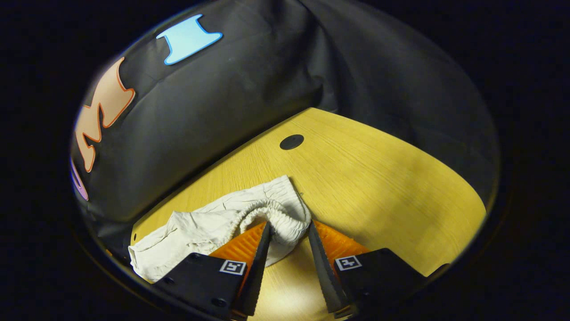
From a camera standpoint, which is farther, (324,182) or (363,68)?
(363,68)

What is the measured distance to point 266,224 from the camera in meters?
0.14

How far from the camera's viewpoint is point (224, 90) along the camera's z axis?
276mm

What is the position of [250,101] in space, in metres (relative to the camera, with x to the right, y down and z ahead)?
(-0.089, -0.181, 0.327)

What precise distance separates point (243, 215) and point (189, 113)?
0.29m

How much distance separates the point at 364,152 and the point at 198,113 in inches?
14.62

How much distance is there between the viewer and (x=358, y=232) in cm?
13.5

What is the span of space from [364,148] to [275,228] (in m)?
0.22

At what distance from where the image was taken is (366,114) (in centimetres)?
44.3

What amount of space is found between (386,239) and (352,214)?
0.06 m

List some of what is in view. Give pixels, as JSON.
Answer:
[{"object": "gathered elastic waist", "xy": [278, 211]}]

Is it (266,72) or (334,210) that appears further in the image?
(266,72)

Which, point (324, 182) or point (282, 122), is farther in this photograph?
point (282, 122)

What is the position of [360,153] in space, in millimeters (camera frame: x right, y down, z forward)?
(135, -23, 234)

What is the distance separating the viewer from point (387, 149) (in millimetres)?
213

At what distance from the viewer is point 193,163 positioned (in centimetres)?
33.8

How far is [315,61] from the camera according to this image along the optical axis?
34.8 cm

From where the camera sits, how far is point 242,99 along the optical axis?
312 millimetres
